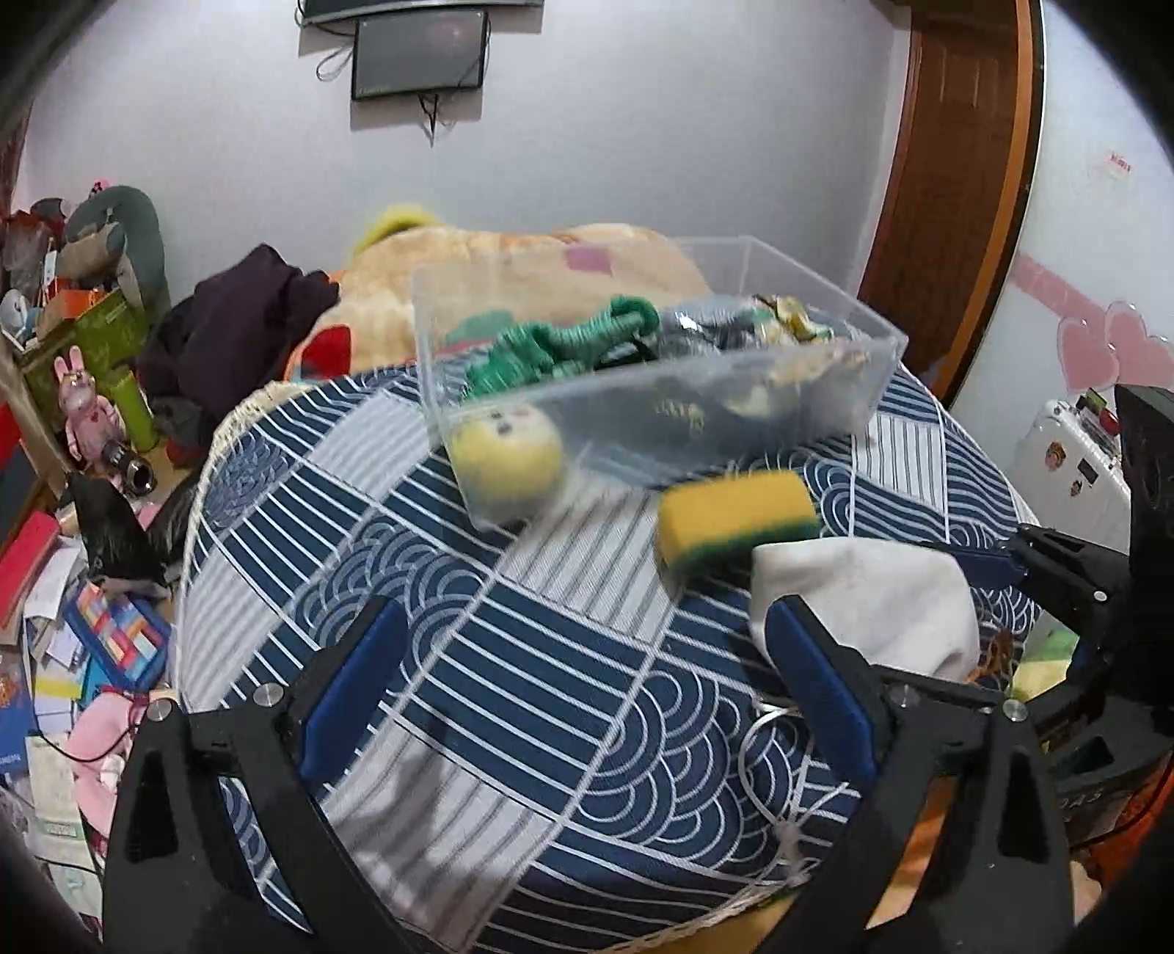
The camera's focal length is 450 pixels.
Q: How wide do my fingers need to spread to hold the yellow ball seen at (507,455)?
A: Around 0.044m, I'd say.
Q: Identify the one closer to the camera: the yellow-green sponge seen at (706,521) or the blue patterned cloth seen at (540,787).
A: The nearer one is the blue patterned cloth.
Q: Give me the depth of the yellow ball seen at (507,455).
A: Maybe 0.171m.
